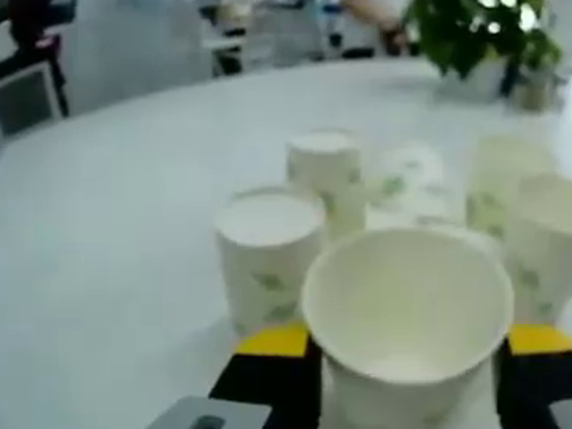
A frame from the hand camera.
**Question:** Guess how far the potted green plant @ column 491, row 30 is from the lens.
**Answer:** That's 51.9 centimeters.

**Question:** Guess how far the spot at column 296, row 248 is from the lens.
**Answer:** That's 14.6 centimeters.

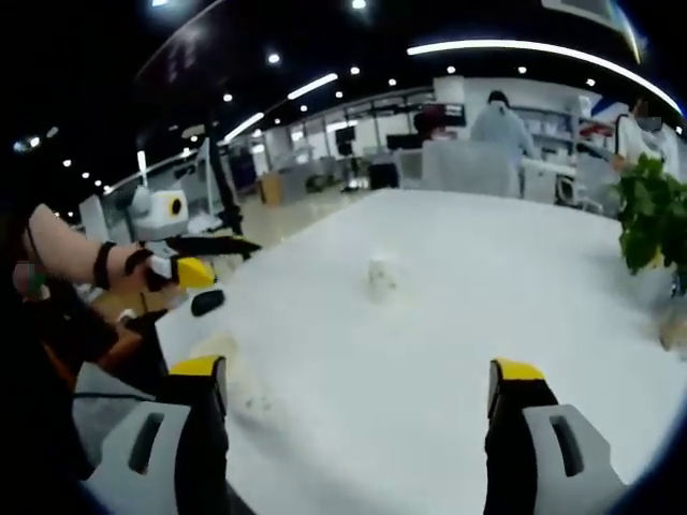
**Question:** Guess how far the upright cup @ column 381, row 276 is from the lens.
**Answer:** That's 36.0 centimeters.

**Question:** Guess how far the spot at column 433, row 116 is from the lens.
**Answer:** That's 232.1 centimeters.

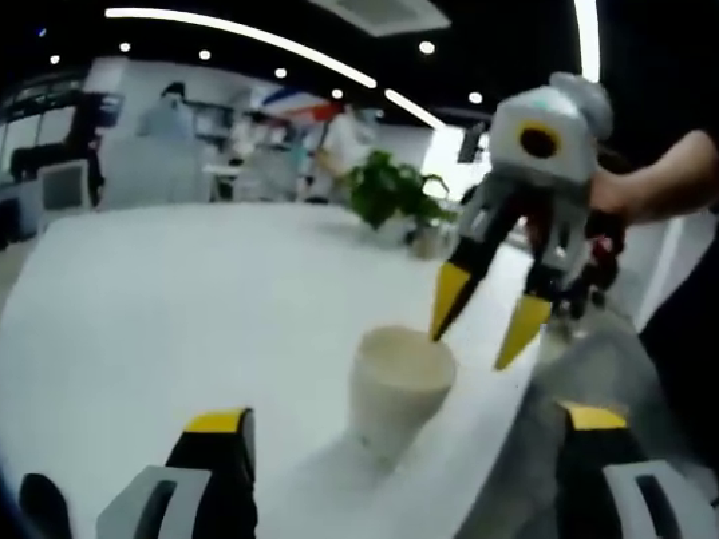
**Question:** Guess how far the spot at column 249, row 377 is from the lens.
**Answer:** That's 27.1 centimeters.

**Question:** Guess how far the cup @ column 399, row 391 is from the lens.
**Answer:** That's 15.9 centimeters.

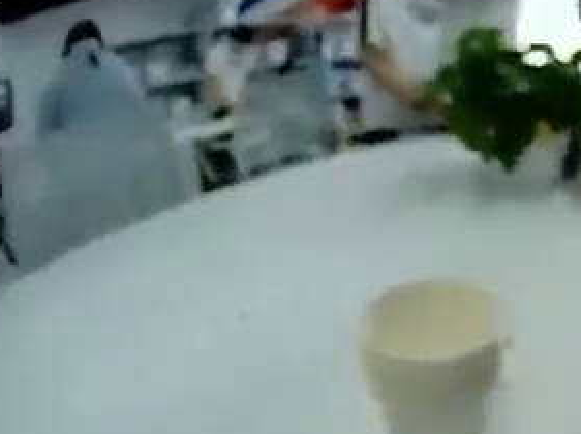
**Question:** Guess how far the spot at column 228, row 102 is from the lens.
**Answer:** That's 502.2 centimeters.

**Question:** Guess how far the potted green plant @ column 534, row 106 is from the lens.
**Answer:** That's 60.5 centimeters.

